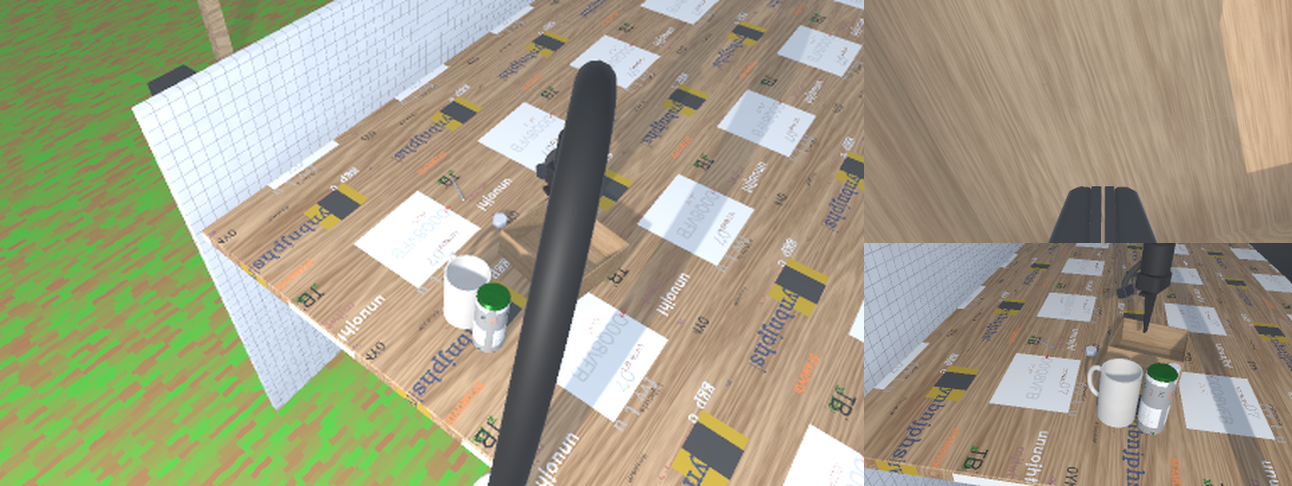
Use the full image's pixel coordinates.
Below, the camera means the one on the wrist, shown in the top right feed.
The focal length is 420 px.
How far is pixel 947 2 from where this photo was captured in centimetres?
14.8

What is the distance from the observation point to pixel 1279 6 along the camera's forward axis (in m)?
0.143

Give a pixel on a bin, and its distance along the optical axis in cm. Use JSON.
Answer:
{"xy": [1103, 66], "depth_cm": 15.7}

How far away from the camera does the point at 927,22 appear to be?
15.2 centimetres

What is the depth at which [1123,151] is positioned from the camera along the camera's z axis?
0.176m
